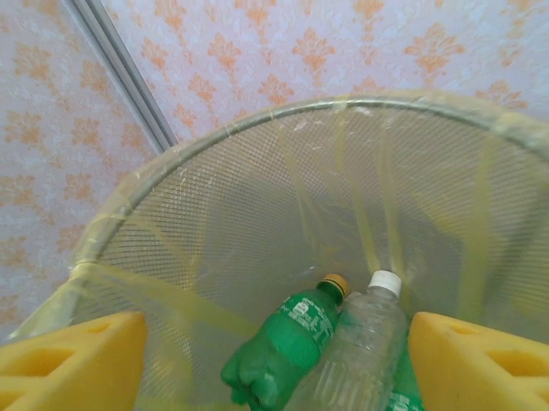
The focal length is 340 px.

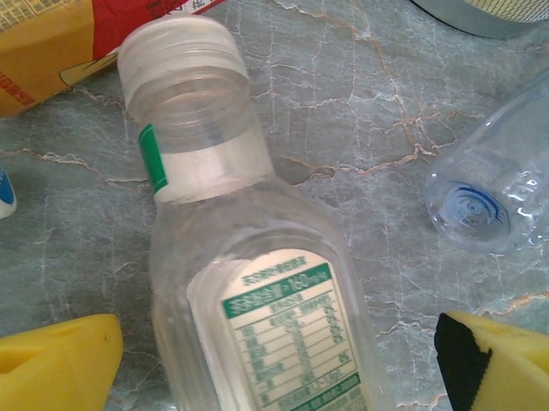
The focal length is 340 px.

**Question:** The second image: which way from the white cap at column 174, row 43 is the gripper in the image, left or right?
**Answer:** Right

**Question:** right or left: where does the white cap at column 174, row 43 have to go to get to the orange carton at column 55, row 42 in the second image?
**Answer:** Left

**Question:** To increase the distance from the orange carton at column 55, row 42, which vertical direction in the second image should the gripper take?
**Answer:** Down

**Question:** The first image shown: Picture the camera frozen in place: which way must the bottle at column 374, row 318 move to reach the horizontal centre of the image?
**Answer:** Left

